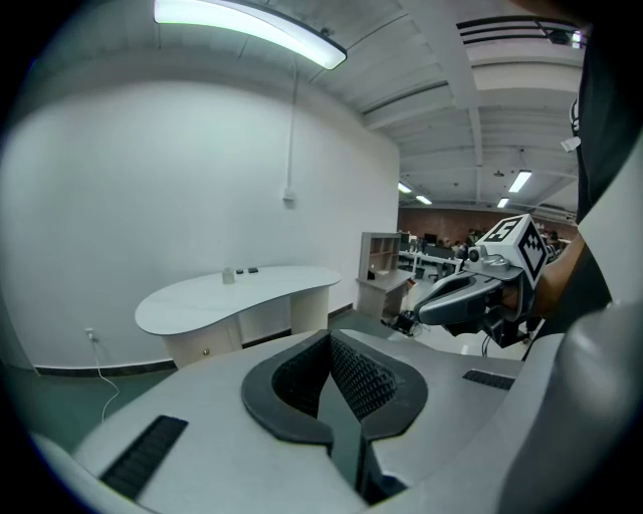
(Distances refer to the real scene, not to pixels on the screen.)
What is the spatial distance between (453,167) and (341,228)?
3147mm

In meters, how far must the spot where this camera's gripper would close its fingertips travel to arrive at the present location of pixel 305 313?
1.003

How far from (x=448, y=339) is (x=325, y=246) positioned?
6.947 feet

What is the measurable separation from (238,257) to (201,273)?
290 millimetres

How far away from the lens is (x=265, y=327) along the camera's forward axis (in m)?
1.280

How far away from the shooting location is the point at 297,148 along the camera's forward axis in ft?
3.713

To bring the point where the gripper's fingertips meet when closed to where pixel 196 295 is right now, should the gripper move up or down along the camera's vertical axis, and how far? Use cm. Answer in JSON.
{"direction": "down", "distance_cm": 14.1}

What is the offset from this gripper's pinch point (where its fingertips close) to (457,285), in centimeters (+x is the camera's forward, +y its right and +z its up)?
(5.8, 17.8, 1.3)

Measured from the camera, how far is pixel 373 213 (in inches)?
76.60

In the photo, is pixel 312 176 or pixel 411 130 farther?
pixel 411 130

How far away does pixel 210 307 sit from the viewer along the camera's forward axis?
0.541 metres

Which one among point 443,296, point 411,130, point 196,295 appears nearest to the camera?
point 443,296

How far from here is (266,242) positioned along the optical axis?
115.7 cm

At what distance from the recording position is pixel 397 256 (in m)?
2.368

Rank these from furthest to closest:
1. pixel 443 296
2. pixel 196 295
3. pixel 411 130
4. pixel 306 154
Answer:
pixel 411 130
pixel 306 154
pixel 196 295
pixel 443 296

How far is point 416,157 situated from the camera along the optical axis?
237.3cm

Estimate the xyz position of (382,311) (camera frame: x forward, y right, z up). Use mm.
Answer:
(1767, 736, -690)

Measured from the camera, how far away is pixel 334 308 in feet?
5.978

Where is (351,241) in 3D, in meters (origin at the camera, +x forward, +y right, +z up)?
(1.772, 0.328, 0.182)

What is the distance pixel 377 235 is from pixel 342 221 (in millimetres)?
560

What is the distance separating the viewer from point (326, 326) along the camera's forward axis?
1168 millimetres

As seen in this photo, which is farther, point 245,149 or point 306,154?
point 306,154

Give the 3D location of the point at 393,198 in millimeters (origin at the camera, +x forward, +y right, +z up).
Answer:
(2226, 1123, 943)

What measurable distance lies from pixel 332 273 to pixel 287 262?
430mm

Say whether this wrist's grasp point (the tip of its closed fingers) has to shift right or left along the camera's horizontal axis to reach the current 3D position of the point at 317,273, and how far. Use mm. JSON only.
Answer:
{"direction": "left", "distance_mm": 48}

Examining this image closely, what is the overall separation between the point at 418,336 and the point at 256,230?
2.313 meters
